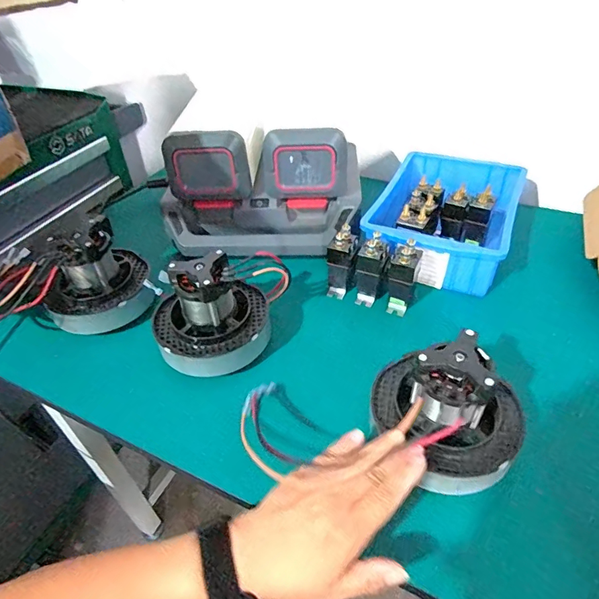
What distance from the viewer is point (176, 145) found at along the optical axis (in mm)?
562

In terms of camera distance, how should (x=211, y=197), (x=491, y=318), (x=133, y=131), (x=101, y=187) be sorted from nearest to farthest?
1. (x=491, y=318)
2. (x=211, y=197)
3. (x=101, y=187)
4. (x=133, y=131)

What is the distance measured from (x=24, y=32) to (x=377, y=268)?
4.047 ft

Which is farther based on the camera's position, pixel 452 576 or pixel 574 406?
pixel 574 406

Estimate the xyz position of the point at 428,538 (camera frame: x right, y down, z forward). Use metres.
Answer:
(0.102, 0.191, 0.347)

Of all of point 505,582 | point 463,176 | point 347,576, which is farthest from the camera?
point 463,176

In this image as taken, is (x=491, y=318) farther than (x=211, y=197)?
No

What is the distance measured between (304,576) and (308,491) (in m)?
0.05

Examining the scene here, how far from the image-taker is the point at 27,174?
668 millimetres

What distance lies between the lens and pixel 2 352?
510 millimetres

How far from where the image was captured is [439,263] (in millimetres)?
549

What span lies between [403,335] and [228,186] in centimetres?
30.6

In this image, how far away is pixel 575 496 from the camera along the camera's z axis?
0.36 meters

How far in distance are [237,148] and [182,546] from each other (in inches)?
18.01

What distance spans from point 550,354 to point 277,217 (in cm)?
38.1

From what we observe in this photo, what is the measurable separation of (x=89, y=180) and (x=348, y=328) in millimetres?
582

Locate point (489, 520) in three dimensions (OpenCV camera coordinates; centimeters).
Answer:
(15.4, 17.9, 35.5)

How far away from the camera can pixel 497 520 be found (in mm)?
355

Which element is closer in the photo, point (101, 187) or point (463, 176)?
point (463, 176)

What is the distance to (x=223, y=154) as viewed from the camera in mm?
563

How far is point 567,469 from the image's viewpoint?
0.38m

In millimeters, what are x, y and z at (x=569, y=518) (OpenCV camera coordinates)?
(218, 177, 353)

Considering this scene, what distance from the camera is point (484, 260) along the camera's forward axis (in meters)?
0.52
